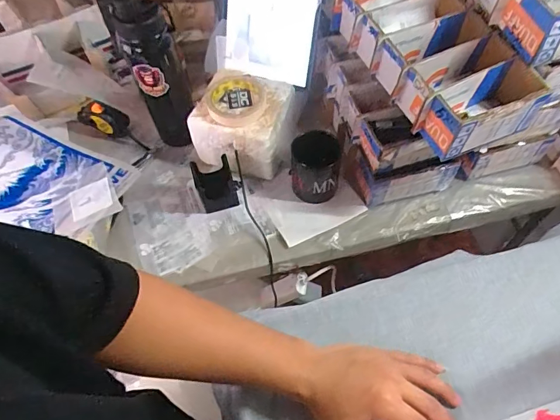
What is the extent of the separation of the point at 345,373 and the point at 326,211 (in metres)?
0.338

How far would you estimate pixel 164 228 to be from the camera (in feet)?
2.361

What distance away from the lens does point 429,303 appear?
486mm

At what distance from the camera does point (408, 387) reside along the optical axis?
1.312 ft

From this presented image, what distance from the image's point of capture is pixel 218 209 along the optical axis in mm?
726

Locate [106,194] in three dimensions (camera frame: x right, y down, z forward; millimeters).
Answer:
(-249, -22, 639)

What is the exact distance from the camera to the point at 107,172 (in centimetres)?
67.1

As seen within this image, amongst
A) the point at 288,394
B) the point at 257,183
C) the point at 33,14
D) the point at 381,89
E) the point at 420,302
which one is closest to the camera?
the point at 288,394

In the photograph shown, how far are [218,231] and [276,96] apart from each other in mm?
242

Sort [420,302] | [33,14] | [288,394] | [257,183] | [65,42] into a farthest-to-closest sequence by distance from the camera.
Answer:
[33,14] → [65,42] → [257,183] → [420,302] → [288,394]

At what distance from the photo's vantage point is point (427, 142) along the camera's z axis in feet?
1.979

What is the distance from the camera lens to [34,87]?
0.761 m

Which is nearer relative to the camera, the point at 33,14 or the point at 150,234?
the point at 150,234

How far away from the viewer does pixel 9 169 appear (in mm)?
710

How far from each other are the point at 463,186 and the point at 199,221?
0.462 metres

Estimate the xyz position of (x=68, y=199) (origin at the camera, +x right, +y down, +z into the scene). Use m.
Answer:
(-0.308, -0.015, 0.654)

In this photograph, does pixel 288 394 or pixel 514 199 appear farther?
pixel 514 199

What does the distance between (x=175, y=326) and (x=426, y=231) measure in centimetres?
47.0

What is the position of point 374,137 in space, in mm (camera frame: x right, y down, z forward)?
(141, -107, 621)

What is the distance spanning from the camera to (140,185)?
766mm

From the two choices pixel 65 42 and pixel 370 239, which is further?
pixel 65 42

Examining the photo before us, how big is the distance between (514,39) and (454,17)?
97 millimetres

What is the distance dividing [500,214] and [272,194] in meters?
0.398
